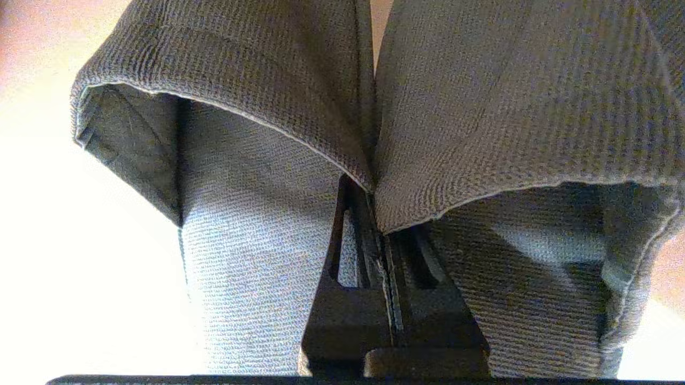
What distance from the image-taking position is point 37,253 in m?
0.41

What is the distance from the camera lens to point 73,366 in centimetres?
34.8

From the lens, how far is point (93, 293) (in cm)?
36.2

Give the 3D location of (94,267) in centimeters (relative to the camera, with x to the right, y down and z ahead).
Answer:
(-26.6, 8.0, 36.6)

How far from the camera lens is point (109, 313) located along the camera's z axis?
1.144ft

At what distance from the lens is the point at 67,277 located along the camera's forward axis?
38.0 centimetres

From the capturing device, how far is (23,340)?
393 mm

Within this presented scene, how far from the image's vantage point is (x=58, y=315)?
1.240 ft

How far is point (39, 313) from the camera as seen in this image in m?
0.39

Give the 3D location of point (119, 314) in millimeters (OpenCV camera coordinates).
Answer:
(-224, 122, 343)

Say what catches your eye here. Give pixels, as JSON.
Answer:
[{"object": "slippers", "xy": [374, 133]}]
